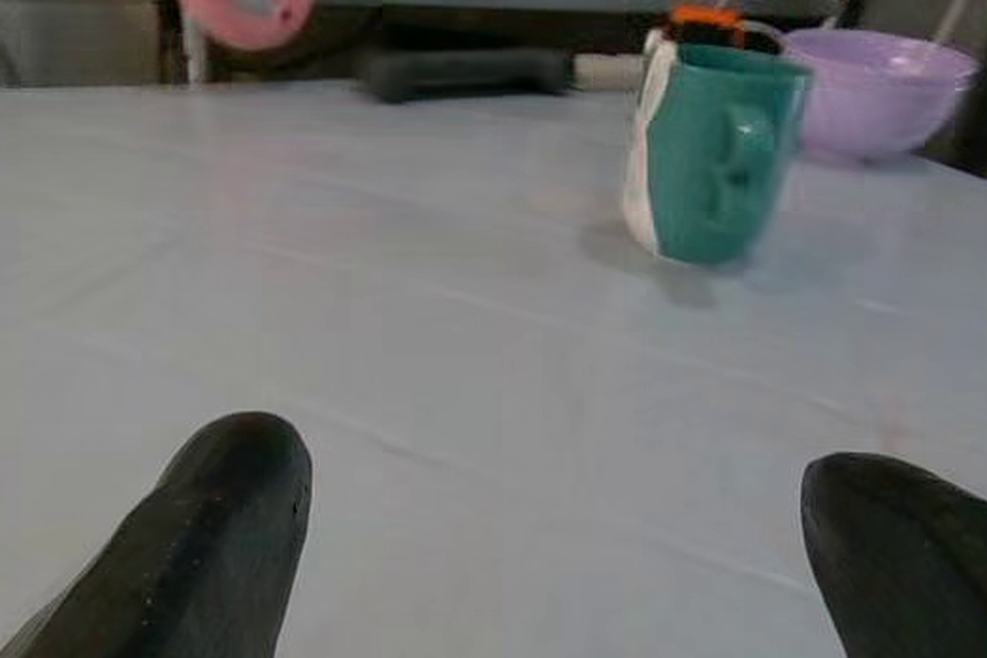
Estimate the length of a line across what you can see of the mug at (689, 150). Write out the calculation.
Real size ≈ 7.4 cm
Edge pixels: (633, 141), (785, 168)
Size in pixels = sqrt((785 - 633)^2 + (168 - 141)^2) = 154 px
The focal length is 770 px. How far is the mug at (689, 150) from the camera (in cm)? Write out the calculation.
Depth = focal length * real size / size in pixels = 770 * 7.4 / 154 = 37.0 cm
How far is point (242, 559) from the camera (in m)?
0.075
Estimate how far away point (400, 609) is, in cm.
19.7
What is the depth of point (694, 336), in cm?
33.4
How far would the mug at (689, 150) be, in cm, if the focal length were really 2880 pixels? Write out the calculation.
Depth = focal length * real size / size in pixels = 2880 * 7.4 / 154 = 138.4 cm
